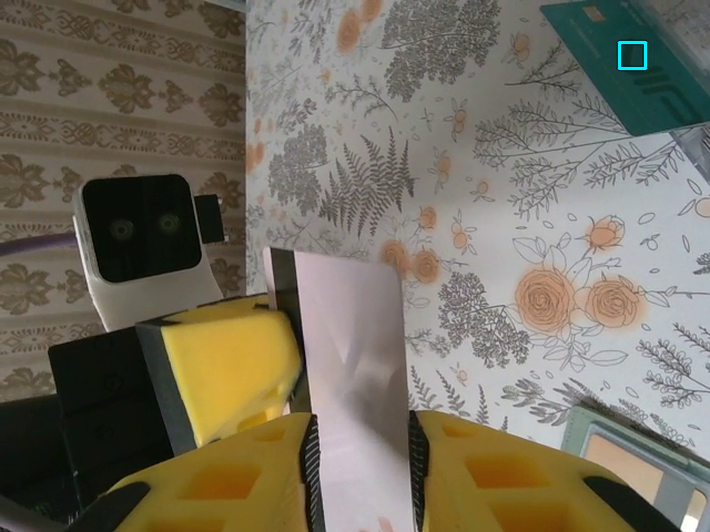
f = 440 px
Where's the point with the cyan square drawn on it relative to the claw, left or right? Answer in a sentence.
That's right.
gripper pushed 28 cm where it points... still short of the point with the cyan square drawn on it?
Nope.
